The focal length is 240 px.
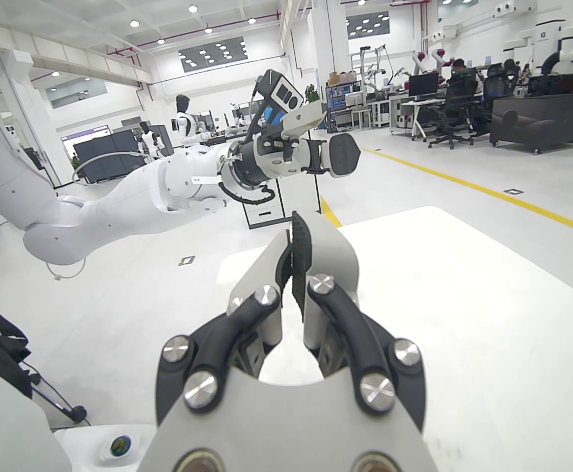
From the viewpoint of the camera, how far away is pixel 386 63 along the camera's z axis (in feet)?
17.379

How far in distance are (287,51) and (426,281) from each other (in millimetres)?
6533

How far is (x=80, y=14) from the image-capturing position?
3.290 m

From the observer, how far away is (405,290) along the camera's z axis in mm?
409

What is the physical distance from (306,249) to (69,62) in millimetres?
6380

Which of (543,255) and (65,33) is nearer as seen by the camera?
(543,255)

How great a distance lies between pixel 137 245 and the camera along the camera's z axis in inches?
103.12

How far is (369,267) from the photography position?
19.03 inches

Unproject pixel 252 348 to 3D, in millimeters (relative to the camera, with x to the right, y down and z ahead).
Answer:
(-11, 38, 82)

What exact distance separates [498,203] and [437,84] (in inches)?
113.71

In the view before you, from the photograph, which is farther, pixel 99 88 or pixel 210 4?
pixel 99 88

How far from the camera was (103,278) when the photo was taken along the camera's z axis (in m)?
2.137

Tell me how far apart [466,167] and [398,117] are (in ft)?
7.982

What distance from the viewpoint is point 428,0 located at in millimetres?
4936

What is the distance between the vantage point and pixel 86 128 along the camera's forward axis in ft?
16.664

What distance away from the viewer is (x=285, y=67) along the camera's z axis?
5400 mm

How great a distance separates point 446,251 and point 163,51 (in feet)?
23.090

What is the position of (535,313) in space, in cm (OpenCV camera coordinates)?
(34.2, 10.8, 31.6)

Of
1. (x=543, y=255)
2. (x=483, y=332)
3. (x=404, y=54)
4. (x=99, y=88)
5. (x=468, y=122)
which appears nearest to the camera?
(x=483, y=332)

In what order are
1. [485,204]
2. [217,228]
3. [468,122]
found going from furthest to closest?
[468,122]
[217,228]
[485,204]

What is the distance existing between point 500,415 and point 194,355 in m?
0.325

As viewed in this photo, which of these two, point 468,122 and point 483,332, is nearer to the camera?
point 483,332

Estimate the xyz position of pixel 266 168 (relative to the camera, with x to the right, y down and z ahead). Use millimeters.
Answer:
(-23, -86, 296)
